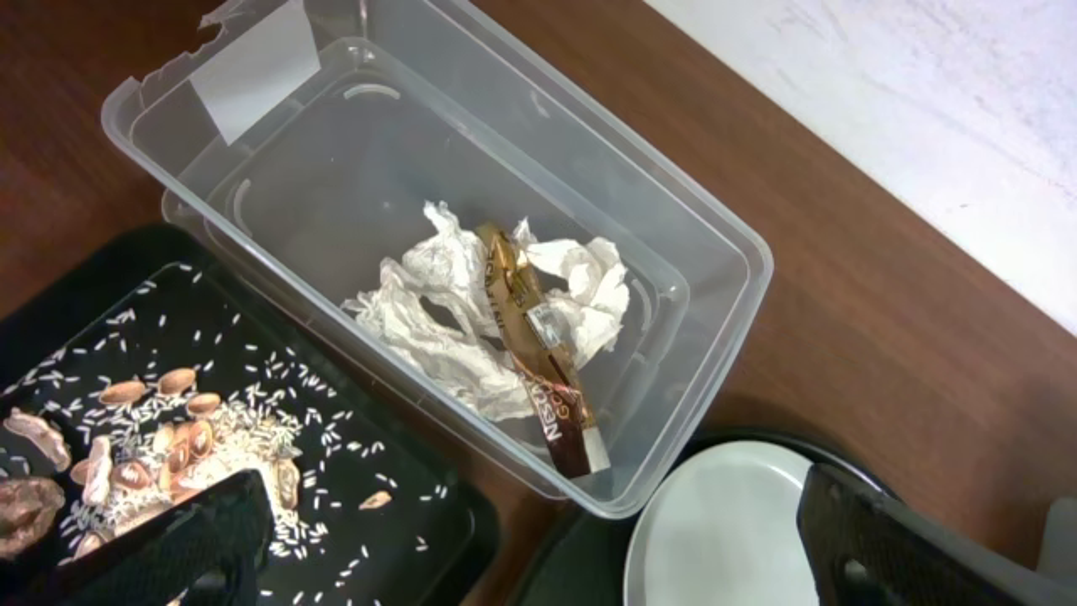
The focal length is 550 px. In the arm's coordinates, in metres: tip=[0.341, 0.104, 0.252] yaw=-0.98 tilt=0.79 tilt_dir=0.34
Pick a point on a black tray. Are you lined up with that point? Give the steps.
Black tray: pixel (428, 537)
Where the gripper would land, going straight down: (434, 480)
Offset right in the image ≈ -0.002 m
Offset up in the image ≈ -0.034 m
Image right, in the arm's axes = (cos(yaw), sin(yaw)) = (cos(-0.98), sin(-0.98)) = (0.557, -0.830)
Image up, in the arm's axes = (-sin(yaw), cos(yaw)) = (0.830, 0.557)
Move = offset right × image right + offset up × image up = -0.002 × (0.557, -0.830) + (-0.034) × (0.830, 0.557) = (-0.029, -0.017) m
Goal = tip + move = (0.341, 0.104) + (-0.029, -0.017) = (0.312, 0.087) m
Distance to move = √((-0.029)² + (-0.017)²) = 0.034 m
Lined up (within 0.02 m)? 0.034 ≥ 0.02, so no
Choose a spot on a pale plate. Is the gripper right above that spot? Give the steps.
Pale plate: pixel (716, 549)
Where the gripper would land, going straight down: (434, 480)
Offset right in the image ≈ 0.190 m
Offset up in the image ≈ -0.043 m
Image right, in the arm's axes = (cos(yaw), sin(yaw)) = (cos(-0.98), sin(-0.98)) = (0.557, -0.830)
Image up, in the arm's axes = (-sin(yaw), cos(yaw)) = (0.830, 0.557)
Move = offset right × image right + offset up × image up = 0.190 × (0.557, -0.830) + (-0.043) × (0.830, 0.557) = (0.070, -0.182) m
Goal = tip + move = (0.341, 0.104) + (0.070, -0.182) = (0.411, -0.078) m
Distance to move = √(0.070² + (-0.182)²) = 0.195 m
Lined up (within 0.02 m)? 0.195 ≥ 0.02, so no
